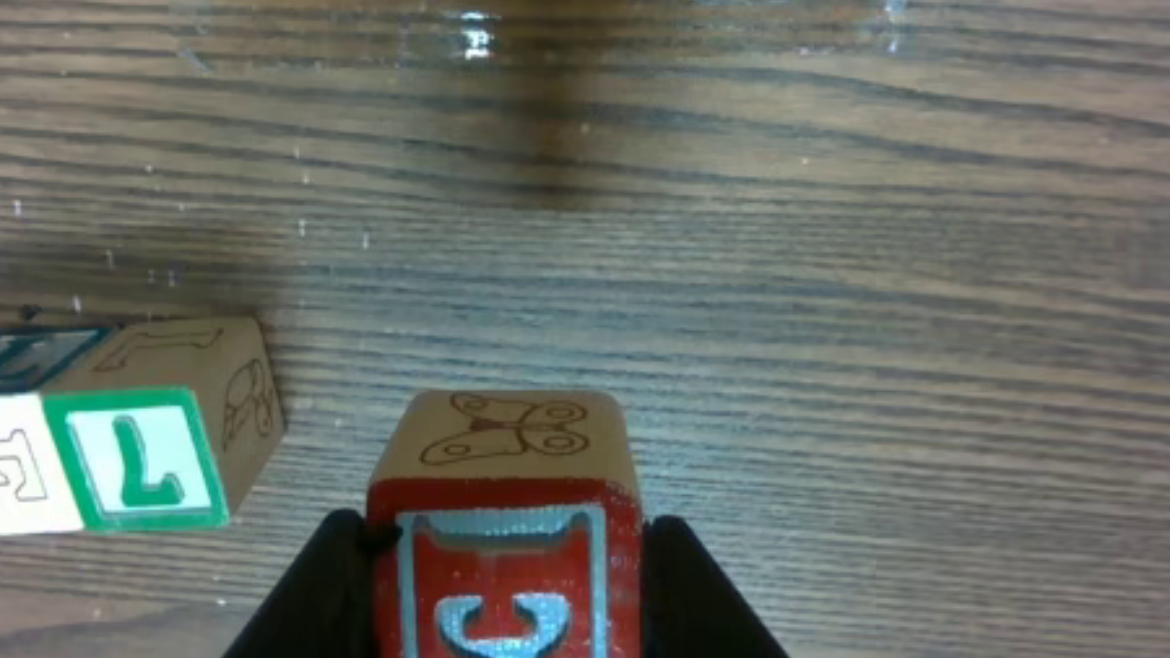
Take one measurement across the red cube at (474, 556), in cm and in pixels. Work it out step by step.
Real size ≈ 2.6 cm
Endpoints: (378, 556), (640, 556)
Size in the image = 640 − 378 = 262 px
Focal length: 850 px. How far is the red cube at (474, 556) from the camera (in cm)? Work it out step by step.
Distance = focal length × real size / size in the image = 850 × 2.6 / 262 = 8.4 cm
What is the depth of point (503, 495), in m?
0.085
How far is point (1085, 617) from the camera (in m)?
0.187
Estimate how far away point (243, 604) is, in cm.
20.2
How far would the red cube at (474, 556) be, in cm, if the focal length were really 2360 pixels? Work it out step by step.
Distance = focal length × real size / size in the image = 2360 × 2.6 / 262 = 23.4 cm
